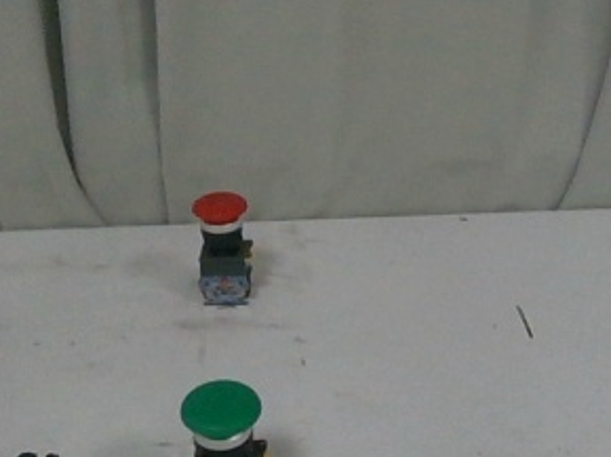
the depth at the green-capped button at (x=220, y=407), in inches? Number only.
15.7
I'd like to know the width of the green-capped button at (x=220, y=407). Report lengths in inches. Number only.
1.5
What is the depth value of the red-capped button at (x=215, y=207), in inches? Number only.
22.9
